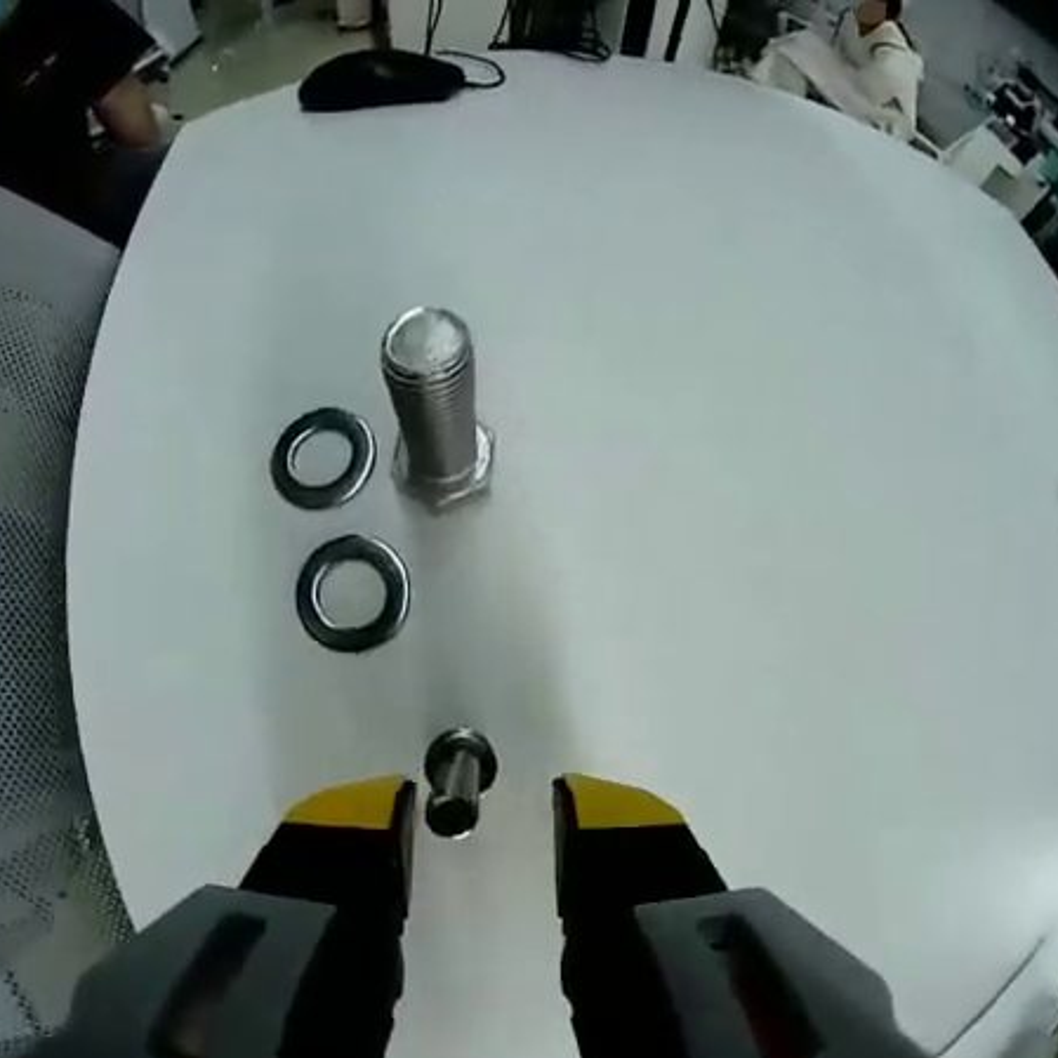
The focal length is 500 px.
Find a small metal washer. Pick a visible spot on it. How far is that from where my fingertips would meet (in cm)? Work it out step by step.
Where the fingertips would meet: pixel (509, 765), depth: about 12.8 cm
Small metal washer: pixel (314, 496), depth: about 15.6 cm
Ahead = object depth - fingertip depth = 15.6 - 12.8 = 2.8 cm
Right of the fingertips: about -6.1 cm
Down from the fingertips: about -7.7 cm
Distance = sqrt(ahead^2 + right^2 + down^2) = sqrt(2.8^2 + (-6.1)^2 + (-7.7)^2) = 10.2 cm
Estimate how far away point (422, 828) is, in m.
0.134
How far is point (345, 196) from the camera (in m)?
0.192
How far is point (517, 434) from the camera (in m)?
0.160
